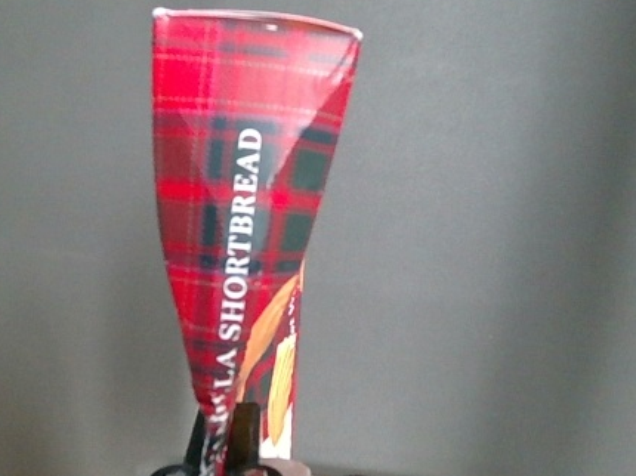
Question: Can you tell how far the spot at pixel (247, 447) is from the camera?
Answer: Approx. 133 mm.

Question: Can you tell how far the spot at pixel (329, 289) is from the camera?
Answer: Approx. 549 mm.

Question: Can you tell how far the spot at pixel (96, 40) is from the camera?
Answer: Approx. 519 mm.

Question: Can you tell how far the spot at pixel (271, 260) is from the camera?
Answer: Approx. 117 mm.

